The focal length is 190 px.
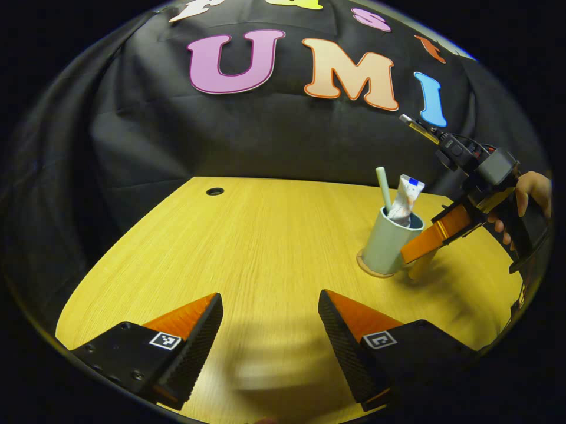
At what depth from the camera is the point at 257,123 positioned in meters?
0.490

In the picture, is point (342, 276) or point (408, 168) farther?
point (408, 168)

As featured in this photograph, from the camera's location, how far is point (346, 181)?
619 millimetres

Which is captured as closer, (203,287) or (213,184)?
(203,287)

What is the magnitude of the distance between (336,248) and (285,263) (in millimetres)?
108

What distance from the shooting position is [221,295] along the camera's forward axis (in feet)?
0.744

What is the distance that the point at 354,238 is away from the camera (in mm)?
379

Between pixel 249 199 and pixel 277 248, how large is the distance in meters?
0.206

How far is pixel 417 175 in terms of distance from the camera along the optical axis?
0.574m

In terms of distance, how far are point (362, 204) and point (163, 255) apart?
52.9 centimetres

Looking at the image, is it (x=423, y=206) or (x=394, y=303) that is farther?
(x=423, y=206)

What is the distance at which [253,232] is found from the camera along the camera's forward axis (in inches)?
14.46

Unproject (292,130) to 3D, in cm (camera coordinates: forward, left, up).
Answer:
(51.0, -3.0, 27.3)

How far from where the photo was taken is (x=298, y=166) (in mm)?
581

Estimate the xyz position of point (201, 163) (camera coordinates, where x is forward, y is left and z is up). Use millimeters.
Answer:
(551, 261, 180)

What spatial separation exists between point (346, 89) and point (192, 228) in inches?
23.42

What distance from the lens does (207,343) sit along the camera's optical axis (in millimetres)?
83

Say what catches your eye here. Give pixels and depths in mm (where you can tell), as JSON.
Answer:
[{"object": "crumpled white toothpaste tube", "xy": [405, 199]}, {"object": "light green toothbrush", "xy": [383, 187]}, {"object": "pale green cup", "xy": [387, 244]}, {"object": "wooden table", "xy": [260, 235], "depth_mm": 362}, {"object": "round tan coaster", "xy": [366, 268], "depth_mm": 292}]
